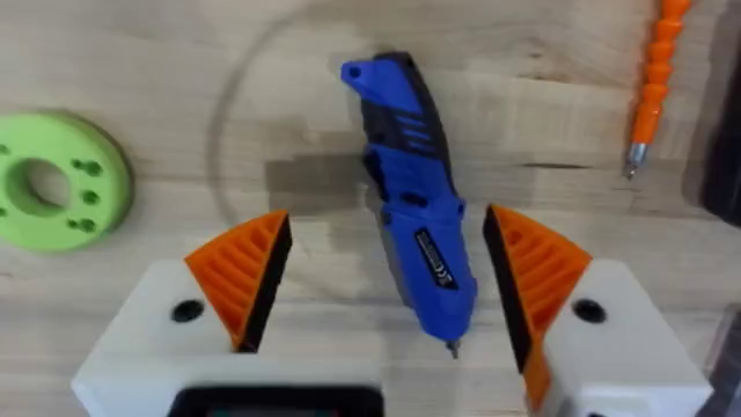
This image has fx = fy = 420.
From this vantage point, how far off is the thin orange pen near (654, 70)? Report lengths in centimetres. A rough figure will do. 29 centimetres
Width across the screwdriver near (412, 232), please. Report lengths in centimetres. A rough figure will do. 5 centimetres
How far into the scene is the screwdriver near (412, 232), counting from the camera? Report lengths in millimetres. 270 millimetres
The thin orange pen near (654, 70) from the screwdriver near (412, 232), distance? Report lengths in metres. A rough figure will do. 0.20 metres
